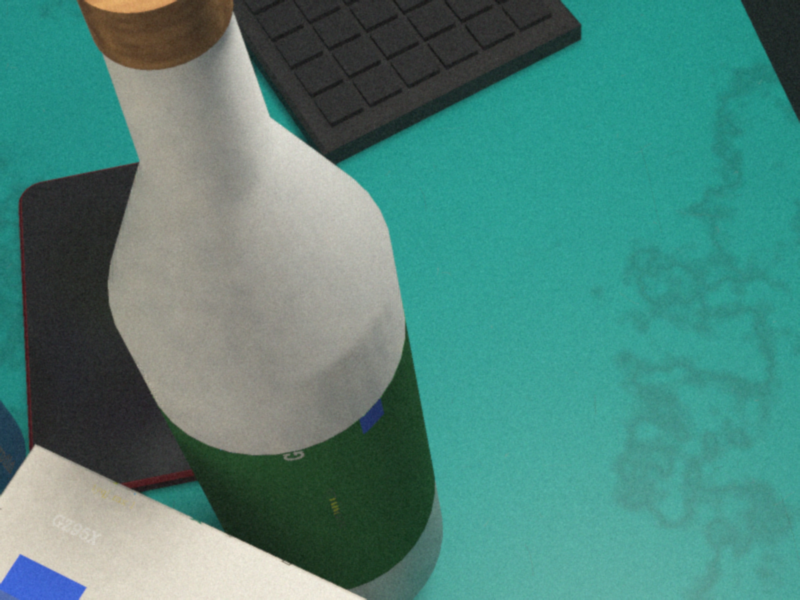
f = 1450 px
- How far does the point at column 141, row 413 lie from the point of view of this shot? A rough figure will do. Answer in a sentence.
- The distance between the lens and the point at column 141, row 413 is 57 cm.
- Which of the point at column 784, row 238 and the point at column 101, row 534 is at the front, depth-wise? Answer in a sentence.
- Of the point at column 784, row 238 and the point at column 101, row 534, the one in front from the camera's view is the point at column 101, row 534.
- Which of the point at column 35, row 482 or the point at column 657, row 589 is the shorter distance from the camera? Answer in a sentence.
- For the point at column 35, row 482 versus the point at column 657, row 589, closer to the camera is the point at column 35, row 482.
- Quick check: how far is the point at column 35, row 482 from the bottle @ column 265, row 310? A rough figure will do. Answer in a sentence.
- Measured point to point, the point at column 35, row 482 and the bottle @ column 265, row 310 are 10 cm apart.
